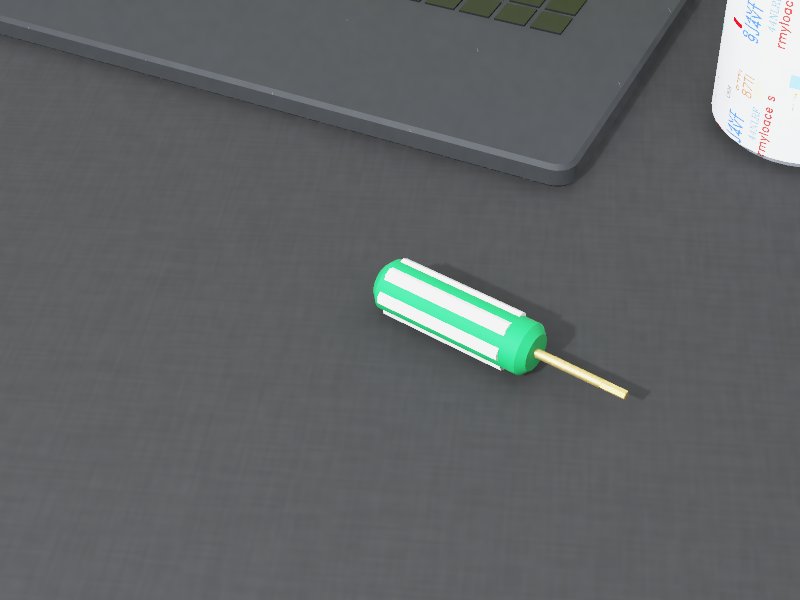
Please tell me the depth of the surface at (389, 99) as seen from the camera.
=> 60.3 cm
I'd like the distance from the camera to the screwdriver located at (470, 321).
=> 48.3 cm
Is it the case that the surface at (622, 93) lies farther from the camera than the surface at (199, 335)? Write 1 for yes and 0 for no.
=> 1
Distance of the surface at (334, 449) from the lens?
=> 46.5 cm
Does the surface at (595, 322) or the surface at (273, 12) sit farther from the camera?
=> the surface at (273, 12)
